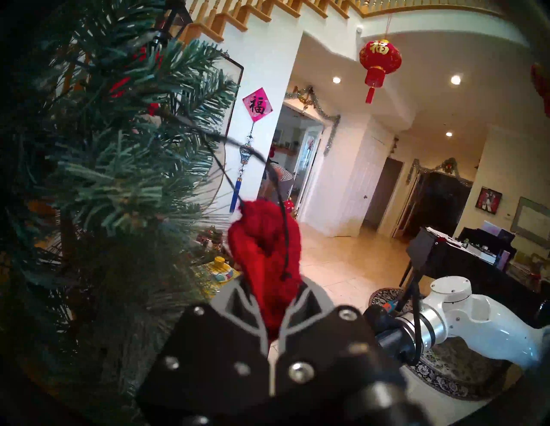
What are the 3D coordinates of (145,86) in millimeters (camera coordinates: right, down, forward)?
(-92, -90, 131)

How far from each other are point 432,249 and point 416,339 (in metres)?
1.745

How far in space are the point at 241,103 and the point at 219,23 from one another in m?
0.627

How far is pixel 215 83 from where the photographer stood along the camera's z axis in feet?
0.577

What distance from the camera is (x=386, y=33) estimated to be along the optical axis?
5.677 feet

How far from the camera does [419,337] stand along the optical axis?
263 millimetres

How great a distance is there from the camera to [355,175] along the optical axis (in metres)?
3.664

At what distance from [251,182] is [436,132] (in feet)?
12.985

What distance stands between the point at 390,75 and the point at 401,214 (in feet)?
10.550

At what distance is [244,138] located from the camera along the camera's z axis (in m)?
1.823

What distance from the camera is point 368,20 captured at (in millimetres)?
1860

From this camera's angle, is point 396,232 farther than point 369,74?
Yes

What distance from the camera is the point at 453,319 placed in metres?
0.294

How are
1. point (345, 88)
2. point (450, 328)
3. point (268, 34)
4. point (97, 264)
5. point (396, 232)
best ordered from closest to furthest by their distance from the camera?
point (97, 264) → point (450, 328) → point (268, 34) → point (345, 88) → point (396, 232)

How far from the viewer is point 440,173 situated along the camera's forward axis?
3967 millimetres

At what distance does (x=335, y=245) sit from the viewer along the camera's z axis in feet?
11.533

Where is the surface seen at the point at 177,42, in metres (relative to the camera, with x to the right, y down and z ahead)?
(-0.076, -0.135, 0.140)

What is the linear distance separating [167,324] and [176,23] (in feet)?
3.996

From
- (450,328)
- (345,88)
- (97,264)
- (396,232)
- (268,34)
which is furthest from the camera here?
(396,232)

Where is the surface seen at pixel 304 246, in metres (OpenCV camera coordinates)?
(0.447, 0.509, 3.107)

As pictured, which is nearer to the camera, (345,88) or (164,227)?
(164,227)

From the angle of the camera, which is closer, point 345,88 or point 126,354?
point 126,354

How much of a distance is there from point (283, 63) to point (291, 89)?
1628 millimetres
